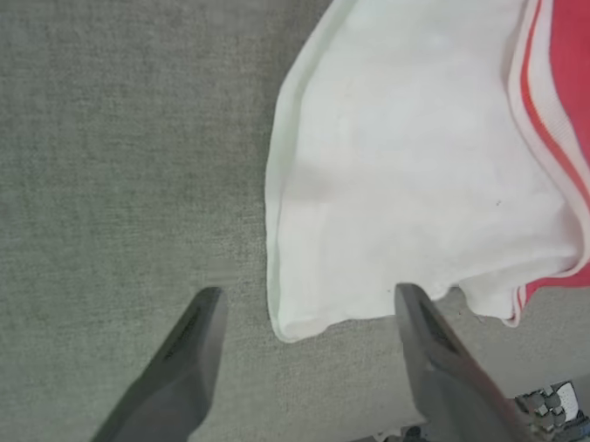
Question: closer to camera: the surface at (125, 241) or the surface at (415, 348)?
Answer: the surface at (415, 348)

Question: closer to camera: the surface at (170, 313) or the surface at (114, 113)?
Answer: the surface at (114, 113)

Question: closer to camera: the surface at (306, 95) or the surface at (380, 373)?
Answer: the surface at (306, 95)

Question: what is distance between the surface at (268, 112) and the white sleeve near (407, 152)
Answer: 4.5 cm

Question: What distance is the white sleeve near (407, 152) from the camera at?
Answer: 13.6 cm

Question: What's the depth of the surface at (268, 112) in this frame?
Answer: 13.6 cm

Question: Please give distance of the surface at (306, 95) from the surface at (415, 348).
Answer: 7.6 cm

